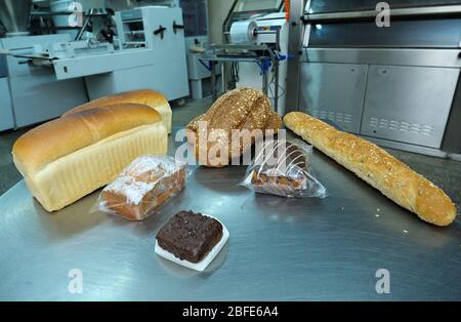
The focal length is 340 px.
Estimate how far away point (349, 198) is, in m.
0.604
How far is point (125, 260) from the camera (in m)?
0.507
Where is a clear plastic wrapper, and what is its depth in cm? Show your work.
Pixel: (143, 187)
Opposite edges: (99, 209), (184, 165)
Span in the image = sqrt((184 - 99)^2 + (209 - 165)^2) = 96 px
Physical span: about 16.2 cm
Distance = focal length * physical span / span in the image = 340 * 16.2 / 96 = 57.4 cm
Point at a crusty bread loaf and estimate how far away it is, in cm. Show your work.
Pixel: (376, 169)
Opposite edges: (288, 114), (454, 218)
Span in the image = sqrt((454 - 288)^2 + (218 - 114)^2) = 196 px
Physical span: about 34.8 cm
Distance = focal length * physical span / span in the image = 340 * 34.8 / 196 = 60.4 cm
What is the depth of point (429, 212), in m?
0.538
